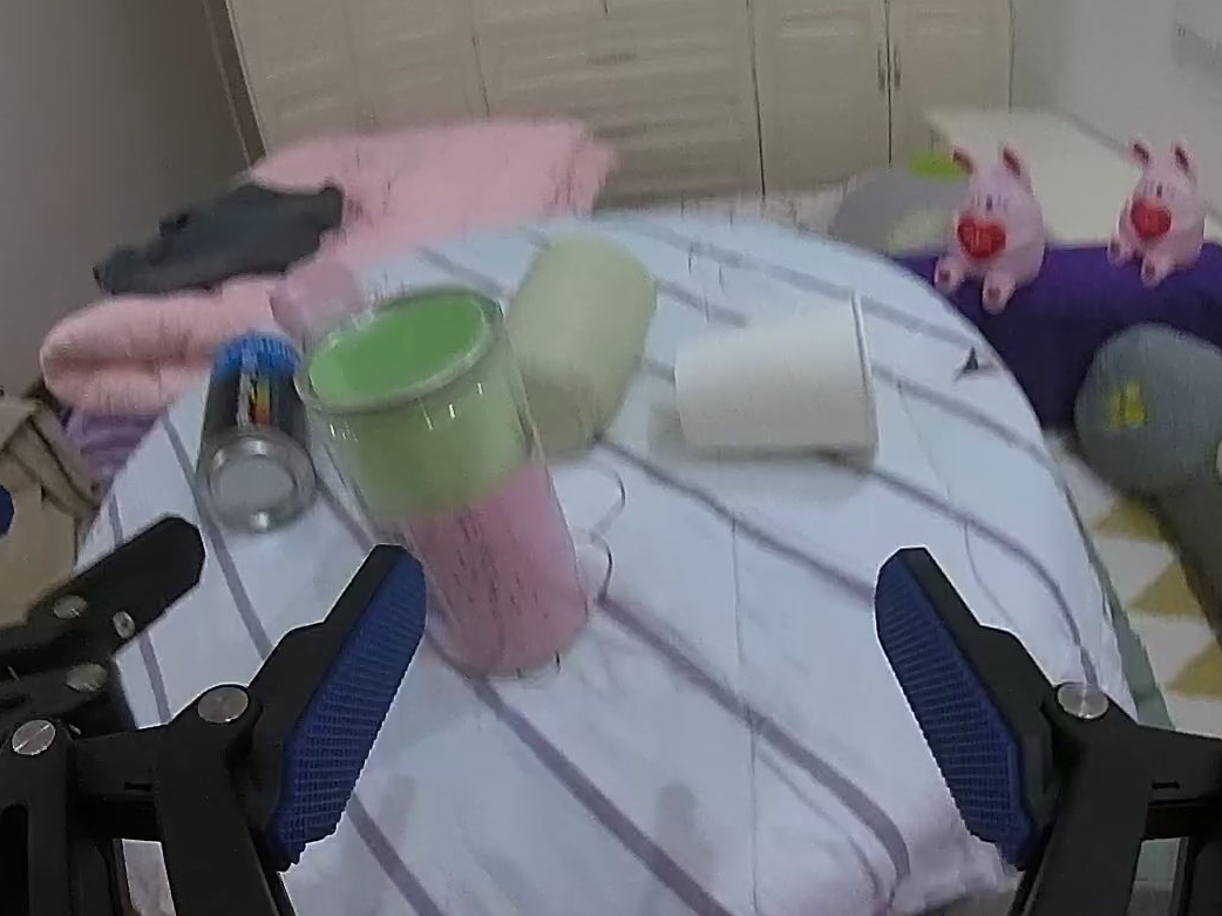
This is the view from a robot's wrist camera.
Depth estimate for the green cup at x=415, y=389, please.
around 18.7 cm

How long is the white paper cup at x=787, y=385 at its longest point?
around 8.5 cm

Estimate the white paper cup at x=787, y=385's real width, not how big it looks in the image.
around 5.8 cm

What's the as-the-crow-flies distance from the green cup at x=415, y=389 to the white paper cup at x=787, y=385?
around 16.9 cm

